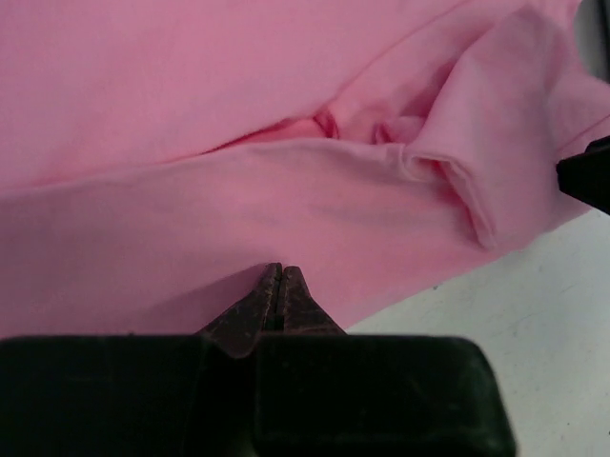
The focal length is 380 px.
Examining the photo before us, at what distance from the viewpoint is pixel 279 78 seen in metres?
0.149

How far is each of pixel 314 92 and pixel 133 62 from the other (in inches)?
2.71

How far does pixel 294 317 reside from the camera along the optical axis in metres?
0.092

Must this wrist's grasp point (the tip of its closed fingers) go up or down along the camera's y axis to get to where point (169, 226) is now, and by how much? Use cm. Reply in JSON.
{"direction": "up", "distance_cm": 1.9}

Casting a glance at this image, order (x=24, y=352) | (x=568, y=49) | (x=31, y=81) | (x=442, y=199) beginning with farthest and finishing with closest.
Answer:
(x=568, y=49) > (x=442, y=199) > (x=31, y=81) > (x=24, y=352)

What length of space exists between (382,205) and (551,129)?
10.9cm

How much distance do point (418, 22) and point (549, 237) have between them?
6.59 inches

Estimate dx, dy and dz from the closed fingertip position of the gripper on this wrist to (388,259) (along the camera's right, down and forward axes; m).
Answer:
(0.047, -0.004, 0.024)

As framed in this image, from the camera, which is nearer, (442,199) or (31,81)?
(31,81)

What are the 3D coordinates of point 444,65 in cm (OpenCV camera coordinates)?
(7.3, -8.3, 18.5)

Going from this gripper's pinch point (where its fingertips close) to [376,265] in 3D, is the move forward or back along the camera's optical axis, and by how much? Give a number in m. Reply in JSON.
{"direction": "forward", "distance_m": 0.022}

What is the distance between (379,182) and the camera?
0.530ft

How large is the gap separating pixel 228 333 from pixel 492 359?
8.01 inches

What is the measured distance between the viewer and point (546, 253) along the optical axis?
249 millimetres

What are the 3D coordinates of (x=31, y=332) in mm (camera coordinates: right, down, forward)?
(-83, 32, 116)

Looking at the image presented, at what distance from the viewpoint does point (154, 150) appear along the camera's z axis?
12.8cm

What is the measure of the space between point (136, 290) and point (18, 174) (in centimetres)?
5.0

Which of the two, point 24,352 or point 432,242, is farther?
point 432,242

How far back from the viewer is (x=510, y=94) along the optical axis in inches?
7.08

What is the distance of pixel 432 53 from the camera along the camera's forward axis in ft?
0.599

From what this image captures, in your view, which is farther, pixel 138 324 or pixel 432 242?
pixel 432 242

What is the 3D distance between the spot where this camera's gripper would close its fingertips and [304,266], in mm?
10

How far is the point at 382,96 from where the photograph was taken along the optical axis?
169 mm

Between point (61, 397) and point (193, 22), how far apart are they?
0.139 meters

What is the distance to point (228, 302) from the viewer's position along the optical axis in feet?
0.465

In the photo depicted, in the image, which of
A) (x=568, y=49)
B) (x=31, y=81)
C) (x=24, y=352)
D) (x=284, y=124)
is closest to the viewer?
(x=24, y=352)

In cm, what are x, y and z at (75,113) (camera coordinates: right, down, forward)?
(-7.1, -3.8, 11.9)
